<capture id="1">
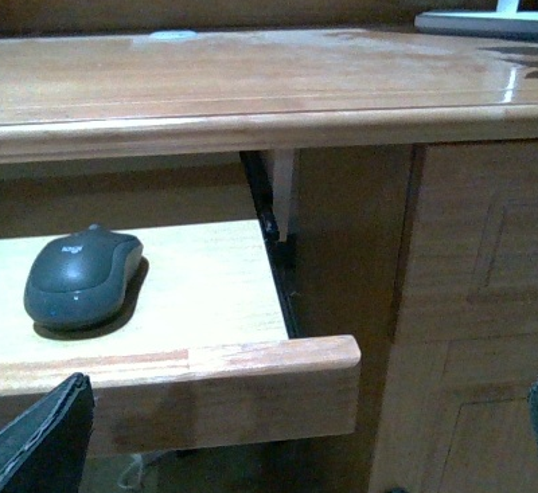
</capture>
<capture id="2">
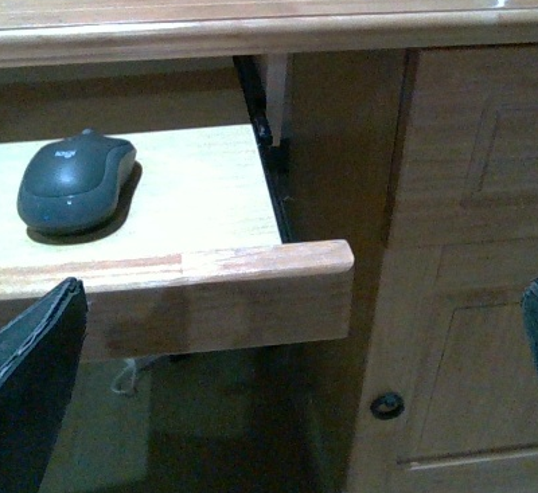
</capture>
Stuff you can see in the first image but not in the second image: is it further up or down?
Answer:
Up.
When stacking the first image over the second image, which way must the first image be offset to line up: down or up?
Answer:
Up.
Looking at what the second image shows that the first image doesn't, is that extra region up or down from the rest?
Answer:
Down.
